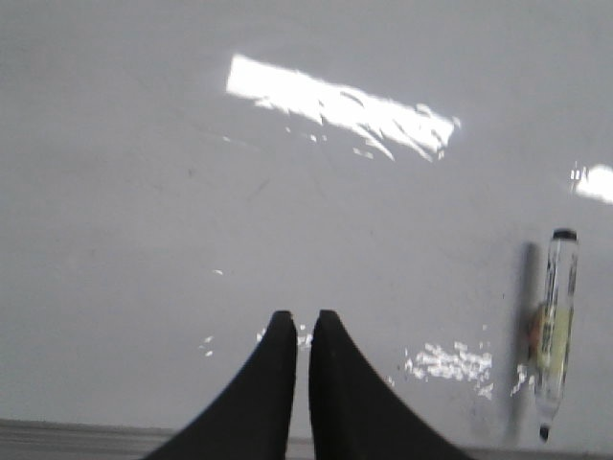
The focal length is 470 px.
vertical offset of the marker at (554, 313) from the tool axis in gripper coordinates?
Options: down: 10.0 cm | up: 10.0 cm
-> down: 10.0 cm
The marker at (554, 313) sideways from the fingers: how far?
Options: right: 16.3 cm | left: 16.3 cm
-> right: 16.3 cm
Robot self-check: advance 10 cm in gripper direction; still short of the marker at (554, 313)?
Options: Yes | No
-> Yes
